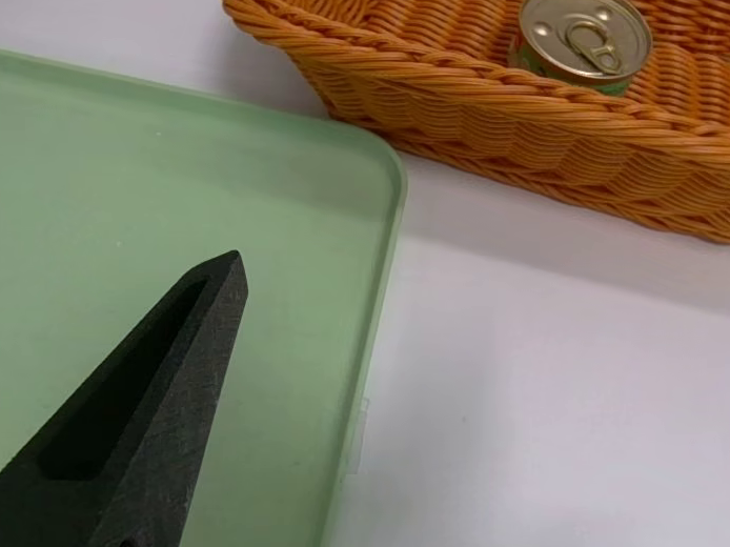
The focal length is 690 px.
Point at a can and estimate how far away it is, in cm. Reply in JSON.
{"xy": [581, 43], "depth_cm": 32.8}
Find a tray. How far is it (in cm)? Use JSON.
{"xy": [5, 188], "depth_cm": 29.4}
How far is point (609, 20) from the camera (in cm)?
33.8
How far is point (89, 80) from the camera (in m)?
0.32
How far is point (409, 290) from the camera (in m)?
0.30
